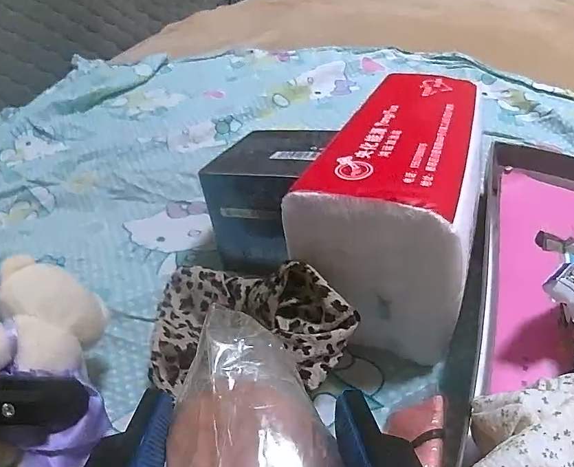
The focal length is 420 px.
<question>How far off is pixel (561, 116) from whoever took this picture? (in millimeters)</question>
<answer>roughly 363 mm</answer>
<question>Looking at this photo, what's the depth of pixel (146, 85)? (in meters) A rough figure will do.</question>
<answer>roughly 0.60 m</answer>
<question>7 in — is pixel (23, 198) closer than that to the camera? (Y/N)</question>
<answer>N</answer>
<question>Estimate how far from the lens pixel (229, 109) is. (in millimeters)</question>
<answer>roughly 469 mm</answer>
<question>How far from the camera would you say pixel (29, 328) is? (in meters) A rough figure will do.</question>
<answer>roughly 0.14 m</answer>
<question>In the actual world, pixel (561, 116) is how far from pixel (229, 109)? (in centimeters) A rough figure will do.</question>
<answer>roughly 36 cm</answer>
